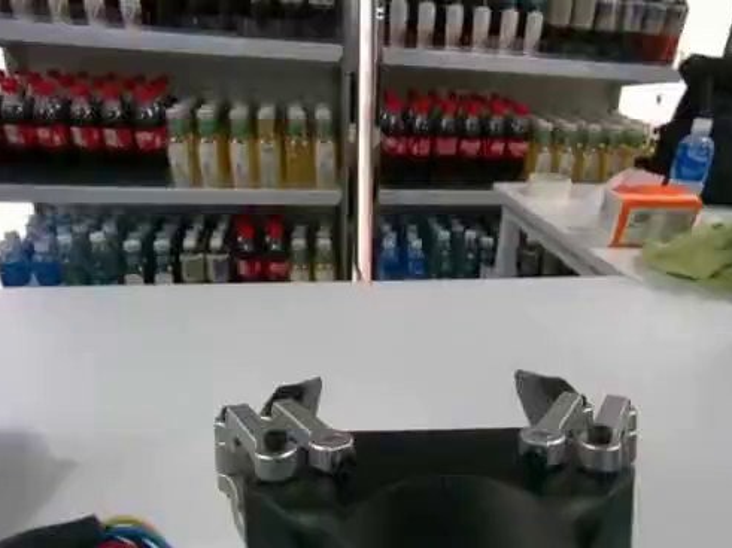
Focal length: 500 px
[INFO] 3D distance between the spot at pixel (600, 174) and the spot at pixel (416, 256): 598 millimeters
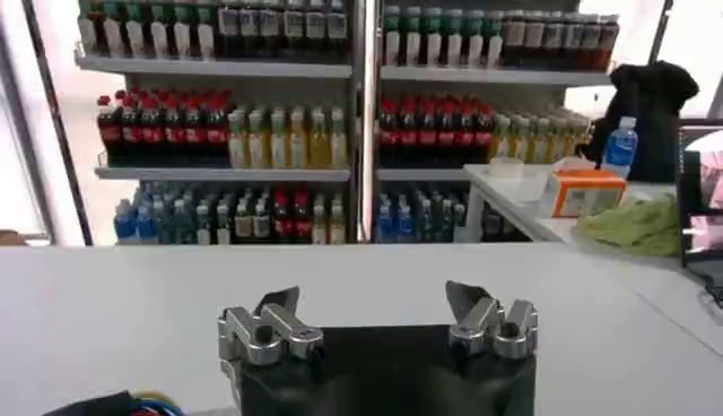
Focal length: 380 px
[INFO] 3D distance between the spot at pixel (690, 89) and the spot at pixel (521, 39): 562 millimeters
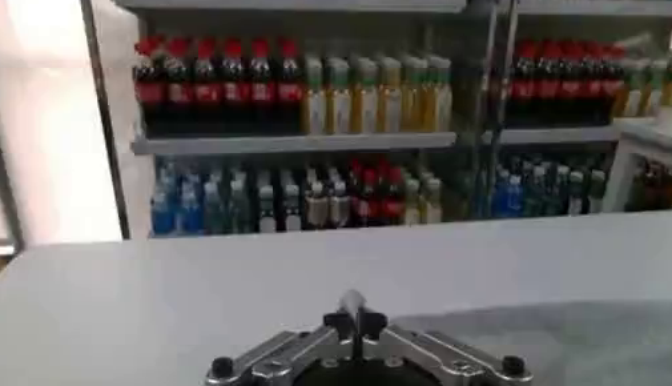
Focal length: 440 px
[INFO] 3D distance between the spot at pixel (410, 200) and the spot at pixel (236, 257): 939 millimeters
